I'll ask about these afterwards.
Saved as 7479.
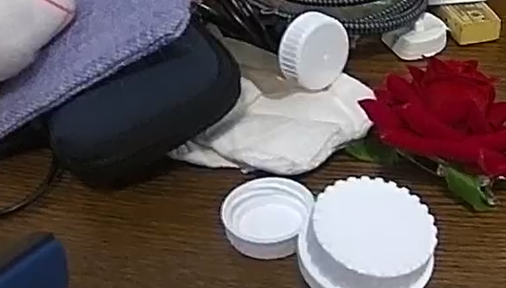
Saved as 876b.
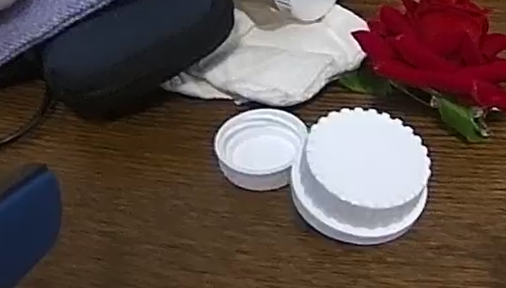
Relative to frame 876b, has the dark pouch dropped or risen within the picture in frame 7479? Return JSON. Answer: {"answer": "dropped"}
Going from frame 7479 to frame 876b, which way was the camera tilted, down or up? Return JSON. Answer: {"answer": "down"}
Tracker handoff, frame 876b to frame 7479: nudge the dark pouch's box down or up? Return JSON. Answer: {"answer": "down"}
